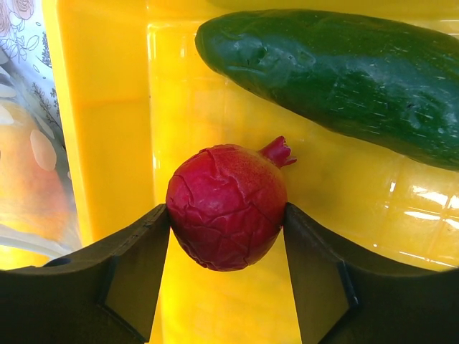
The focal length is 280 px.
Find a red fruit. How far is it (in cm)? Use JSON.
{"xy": [226, 195], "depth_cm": 12.1}
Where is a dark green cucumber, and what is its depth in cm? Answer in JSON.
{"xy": [375, 80], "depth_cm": 10.1}
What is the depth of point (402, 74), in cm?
9.8
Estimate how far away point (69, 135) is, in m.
0.156
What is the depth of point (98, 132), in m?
0.166
